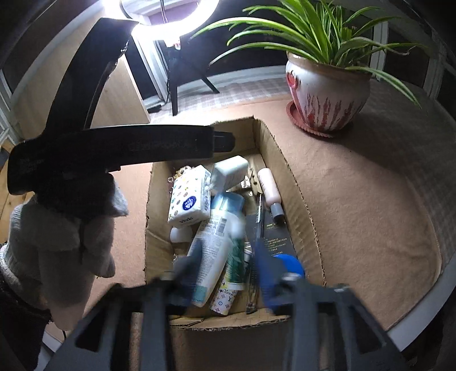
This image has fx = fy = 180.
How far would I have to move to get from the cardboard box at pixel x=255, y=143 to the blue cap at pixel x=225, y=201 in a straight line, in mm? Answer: Close to 128 mm.
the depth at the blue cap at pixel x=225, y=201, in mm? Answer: Looks like 222 mm.
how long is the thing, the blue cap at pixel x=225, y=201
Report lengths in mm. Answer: close to 40 mm
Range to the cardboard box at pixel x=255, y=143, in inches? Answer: It's about 11.3 in away.
